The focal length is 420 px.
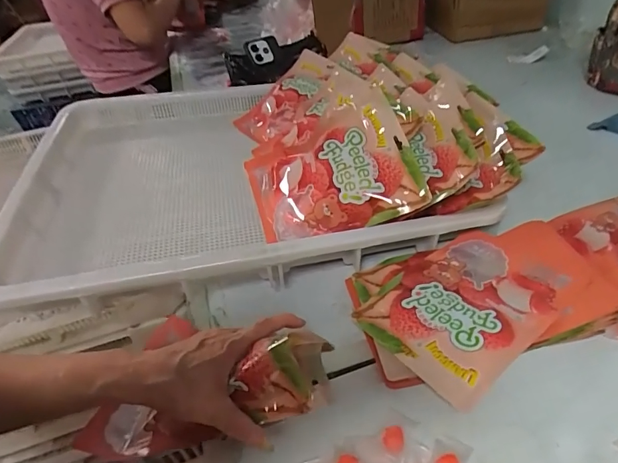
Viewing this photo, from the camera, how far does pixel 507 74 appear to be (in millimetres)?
1010

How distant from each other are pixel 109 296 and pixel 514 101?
37.62 inches

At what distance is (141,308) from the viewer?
54.9 centimetres

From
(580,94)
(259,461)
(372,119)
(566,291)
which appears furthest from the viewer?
(580,94)

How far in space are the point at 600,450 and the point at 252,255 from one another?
0.38 m

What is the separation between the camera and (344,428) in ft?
1.30

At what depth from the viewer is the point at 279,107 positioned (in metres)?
0.76

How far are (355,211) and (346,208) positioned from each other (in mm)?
11

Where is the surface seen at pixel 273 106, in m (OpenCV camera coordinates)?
(-0.064, -0.231, 0.793)

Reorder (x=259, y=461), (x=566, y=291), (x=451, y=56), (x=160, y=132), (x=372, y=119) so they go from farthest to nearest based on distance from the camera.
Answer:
(x=451, y=56)
(x=160, y=132)
(x=372, y=119)
(x=566, y=291)
(x=259, y=461)

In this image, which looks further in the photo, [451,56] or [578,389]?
[451,56]

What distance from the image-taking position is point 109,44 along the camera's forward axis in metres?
1.23

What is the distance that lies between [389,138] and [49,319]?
0.45m

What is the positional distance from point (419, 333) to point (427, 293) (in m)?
0.05

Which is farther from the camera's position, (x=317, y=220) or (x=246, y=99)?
(x=246, y=99)

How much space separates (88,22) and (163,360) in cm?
118.2

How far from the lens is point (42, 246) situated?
1.804 feet

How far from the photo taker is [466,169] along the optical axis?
471 millimetres

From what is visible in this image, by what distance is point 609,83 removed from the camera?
0.84 metres

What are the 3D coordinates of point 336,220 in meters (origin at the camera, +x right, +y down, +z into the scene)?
(0.035, -0.013, 0.514)

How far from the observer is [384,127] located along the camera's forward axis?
50.0 centimetres

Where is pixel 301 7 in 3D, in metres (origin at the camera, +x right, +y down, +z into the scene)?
(-0.016, -0.585, 1.115)
